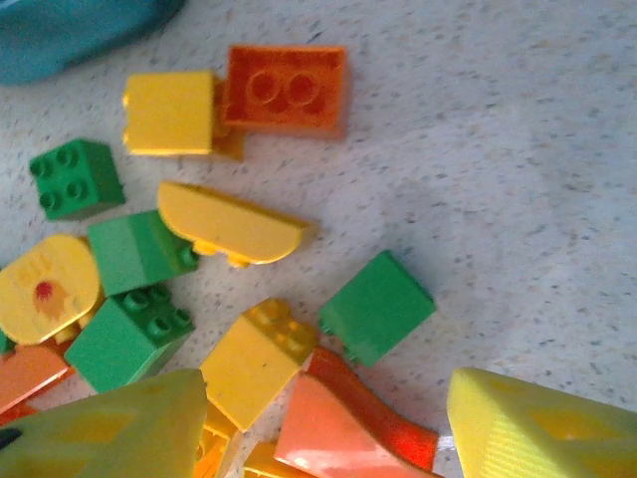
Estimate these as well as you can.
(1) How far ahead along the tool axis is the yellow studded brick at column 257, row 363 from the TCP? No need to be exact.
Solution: 5 centimeters
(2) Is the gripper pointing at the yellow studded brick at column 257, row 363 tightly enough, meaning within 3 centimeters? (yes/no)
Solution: no
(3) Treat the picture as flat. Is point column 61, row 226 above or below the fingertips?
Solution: above
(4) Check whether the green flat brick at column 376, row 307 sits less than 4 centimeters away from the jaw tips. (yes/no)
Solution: no
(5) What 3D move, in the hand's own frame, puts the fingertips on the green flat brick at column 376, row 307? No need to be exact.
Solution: 2 centimeters right / 2 centimeters down / 6 centimeters forward
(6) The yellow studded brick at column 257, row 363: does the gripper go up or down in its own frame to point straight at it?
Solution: down
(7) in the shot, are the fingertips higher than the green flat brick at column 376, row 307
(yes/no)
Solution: no
